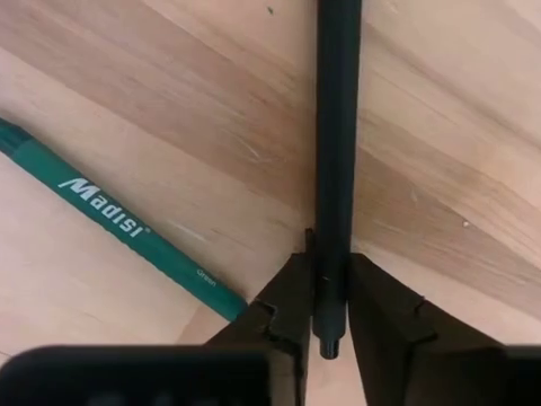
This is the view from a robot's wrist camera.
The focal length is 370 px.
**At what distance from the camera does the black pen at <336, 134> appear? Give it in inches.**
3.5

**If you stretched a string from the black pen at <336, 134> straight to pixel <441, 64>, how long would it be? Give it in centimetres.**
3.1

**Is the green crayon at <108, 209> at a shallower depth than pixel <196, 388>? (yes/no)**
no

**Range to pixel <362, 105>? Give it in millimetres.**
91

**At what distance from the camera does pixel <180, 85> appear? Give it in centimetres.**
9.2

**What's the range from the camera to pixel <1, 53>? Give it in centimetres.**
9.3

